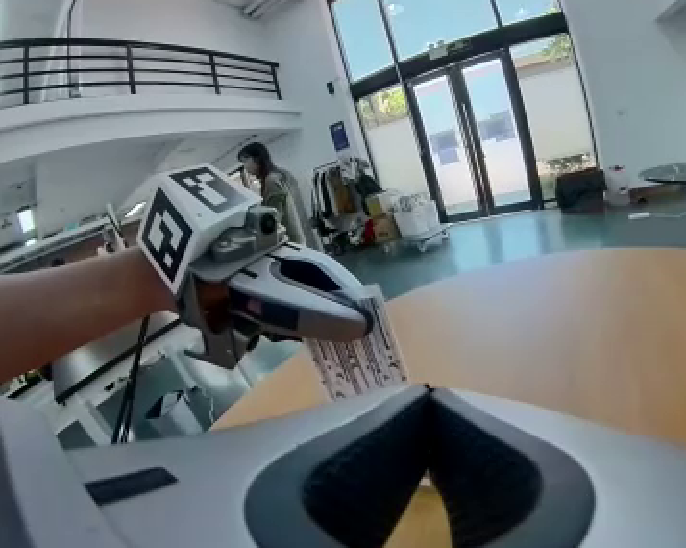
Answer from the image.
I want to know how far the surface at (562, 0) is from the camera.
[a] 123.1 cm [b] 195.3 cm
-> [b]
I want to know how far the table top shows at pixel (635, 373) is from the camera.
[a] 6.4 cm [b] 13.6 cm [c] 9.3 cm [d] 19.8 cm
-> [d]
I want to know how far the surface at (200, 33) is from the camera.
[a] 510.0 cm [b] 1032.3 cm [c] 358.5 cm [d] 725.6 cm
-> [c]
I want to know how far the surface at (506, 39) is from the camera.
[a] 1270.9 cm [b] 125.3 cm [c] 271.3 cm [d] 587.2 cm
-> [c]
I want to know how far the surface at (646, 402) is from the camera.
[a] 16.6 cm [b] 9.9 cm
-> [a]
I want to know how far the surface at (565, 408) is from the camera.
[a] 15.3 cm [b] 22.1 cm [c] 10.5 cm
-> [b]
